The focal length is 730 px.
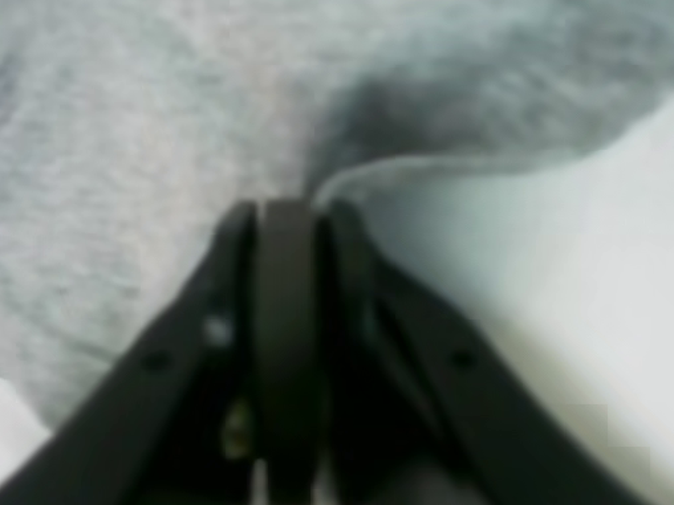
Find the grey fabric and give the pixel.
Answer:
(124, 11)

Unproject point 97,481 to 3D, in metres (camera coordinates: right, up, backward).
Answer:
(-0.022, -0.021, -0.064)

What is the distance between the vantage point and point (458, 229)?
0.116 meters

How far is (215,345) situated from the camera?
3.29 inches

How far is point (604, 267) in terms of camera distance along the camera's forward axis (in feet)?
0.369

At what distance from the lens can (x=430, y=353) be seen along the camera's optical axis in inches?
3.23

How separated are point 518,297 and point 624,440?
0.027 metres

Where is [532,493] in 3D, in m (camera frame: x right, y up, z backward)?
(0.017, -0.021, -0.063)

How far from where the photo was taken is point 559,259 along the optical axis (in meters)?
0.115

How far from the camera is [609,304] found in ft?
0.367

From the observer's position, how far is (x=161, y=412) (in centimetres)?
7.3

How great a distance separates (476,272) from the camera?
0.117m
